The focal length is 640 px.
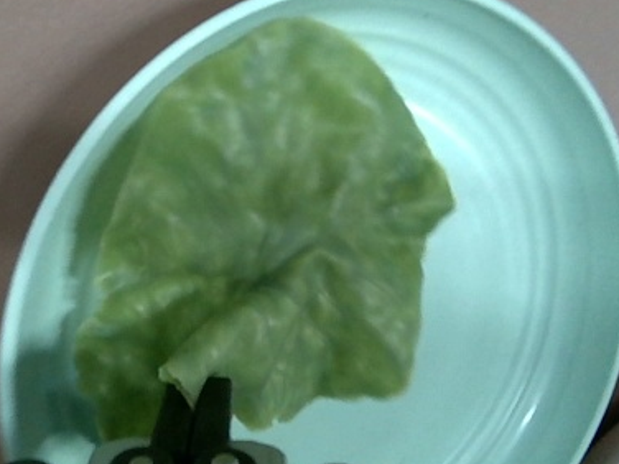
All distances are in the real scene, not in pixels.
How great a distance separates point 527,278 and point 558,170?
0.129ft

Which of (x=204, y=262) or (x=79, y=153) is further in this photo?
(x=204, y=262)

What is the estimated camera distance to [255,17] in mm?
144

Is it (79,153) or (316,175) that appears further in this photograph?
(316,175)

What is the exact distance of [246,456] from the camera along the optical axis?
0.404 feet

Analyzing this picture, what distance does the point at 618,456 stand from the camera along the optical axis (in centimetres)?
24.2

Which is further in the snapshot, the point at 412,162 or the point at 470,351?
the point at 470,351

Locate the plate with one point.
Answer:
(529, 285)

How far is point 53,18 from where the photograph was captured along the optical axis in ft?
0.47

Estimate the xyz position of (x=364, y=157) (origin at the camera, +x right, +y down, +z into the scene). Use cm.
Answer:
(1.4, -2.0, 16.9)

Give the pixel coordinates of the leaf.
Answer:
(274, 227)

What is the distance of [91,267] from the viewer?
0.15m

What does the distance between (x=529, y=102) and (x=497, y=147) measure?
0.02 m

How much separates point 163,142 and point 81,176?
0.02 metres

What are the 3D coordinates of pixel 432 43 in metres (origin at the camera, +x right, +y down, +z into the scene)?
(0.033, -0.052, 0.176)

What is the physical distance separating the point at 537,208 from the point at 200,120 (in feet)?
0.40

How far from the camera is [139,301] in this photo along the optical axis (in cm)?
15.0

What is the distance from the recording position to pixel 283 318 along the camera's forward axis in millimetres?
161

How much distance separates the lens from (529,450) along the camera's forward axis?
235mm
